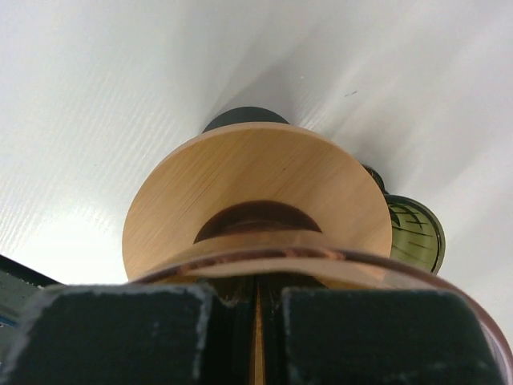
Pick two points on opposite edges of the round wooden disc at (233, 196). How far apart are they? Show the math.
Physical size ≈ 10.2 cm
Edges: (131, 206), (375, 184)
Size in the image = √((375 - 131)² + (206 - 184)²) = 245 px
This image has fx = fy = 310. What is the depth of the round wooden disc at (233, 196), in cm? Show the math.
Distance from the camera = focal length × physical size / size in the image = 310 × 10.2 / 245 = 12.9 cm
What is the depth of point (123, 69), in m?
0.235
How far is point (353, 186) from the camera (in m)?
0.129
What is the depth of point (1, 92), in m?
0.237
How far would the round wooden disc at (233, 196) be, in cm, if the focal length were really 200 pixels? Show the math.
Distance from the camera = focal length × physical size / size in the image = 200 × 10.2 / 245 = 8.3 cm
